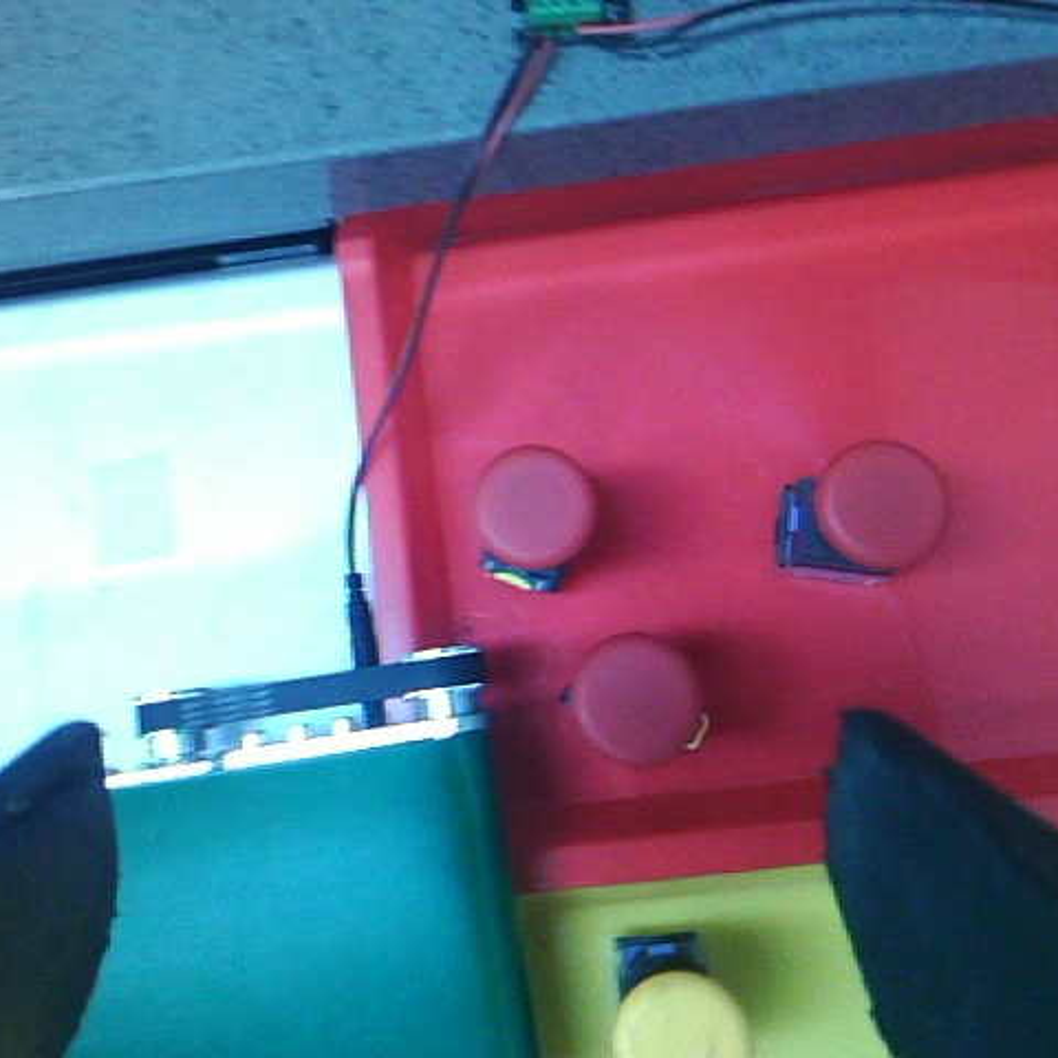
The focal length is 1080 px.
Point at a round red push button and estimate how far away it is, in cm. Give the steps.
Position in the image: (880, 501)
Opposite edges: (816, 505), (946, 505)
Size in pixels = 946 - 816 = 130 px
Actual size ~ 3.6 cm
Distance from the camera = focal length * actual size / size in pixels = 1080 * 3.6 / 130 = 29.9 cm
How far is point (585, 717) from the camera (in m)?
0.311
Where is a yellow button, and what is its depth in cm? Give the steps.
Position in the image: (679, 1015)
Opposite edges: (618, 1013), (743, 1013)
Size in pixels = 743 - 618 = 125 px
Actual size ~ 3.4 cm
Distance from the camera = focal length * actual size / size in pixels = 1080 * 3.4 / 125 = 29.4 cm
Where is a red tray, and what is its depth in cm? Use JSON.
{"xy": [964, 296], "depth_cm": 40.3}
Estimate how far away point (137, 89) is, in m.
0.338
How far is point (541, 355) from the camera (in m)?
0.410
